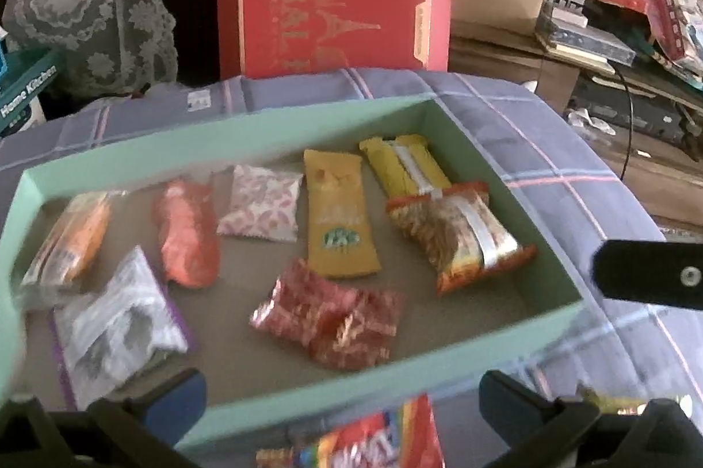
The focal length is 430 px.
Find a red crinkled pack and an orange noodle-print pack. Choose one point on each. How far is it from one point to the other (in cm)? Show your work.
Red crinkled pack: pixel (331, 318), depth ~ 26.4 cm
Orange noodle-print pack: pixel (463, 237), depth ~ 26.5 cm
Offset across the image ~ 9.8 cm
Depth offset = 26.5 - 26.4 = 0.1 cm
Total distance = sqrt(offset across the image**2 + depth offset**2) = sqrt(9.8**2 + 0.1**2) = 9.8 cm
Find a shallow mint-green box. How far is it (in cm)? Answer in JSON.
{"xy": [244, 128], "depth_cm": 34.3}
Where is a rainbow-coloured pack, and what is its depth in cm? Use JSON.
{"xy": [377, 453], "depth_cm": 21.6}
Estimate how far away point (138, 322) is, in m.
0.243
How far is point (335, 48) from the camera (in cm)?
56.1
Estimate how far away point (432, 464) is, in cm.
21.3
